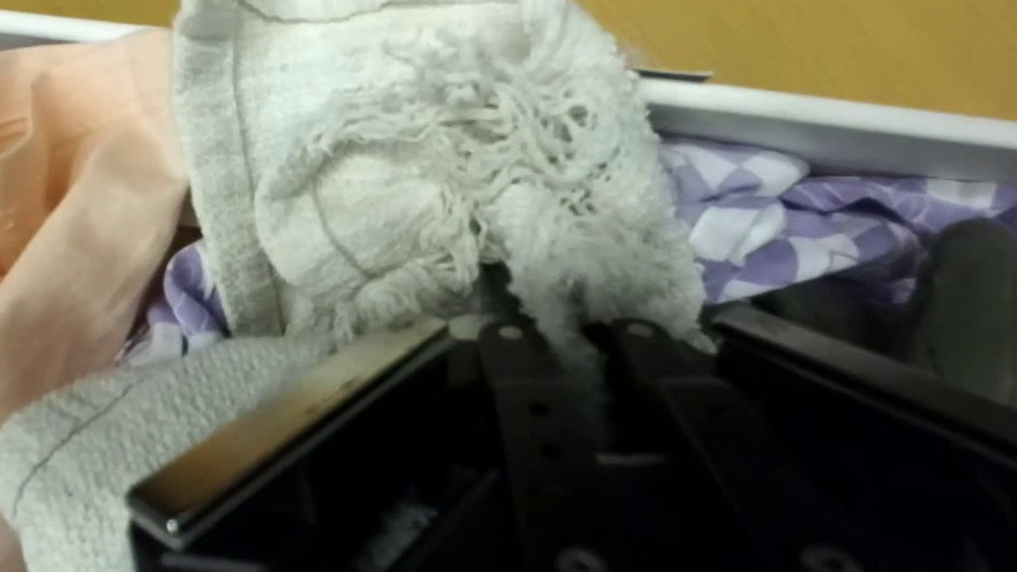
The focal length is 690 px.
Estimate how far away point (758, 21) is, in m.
0.312
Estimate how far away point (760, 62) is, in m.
0.311
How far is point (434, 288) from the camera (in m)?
0.154
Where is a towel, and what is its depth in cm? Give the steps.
Location: (385, 81)
Edges: (191, 185), (661, 162)
Size in pixels = √((661 - 191)² + (185 - 162)²) = 471 px
True size ≈ 10.6 cm
Depth = focal length · true size / size in pixels = 690 · 10.6 / 471 = 15.5 cm
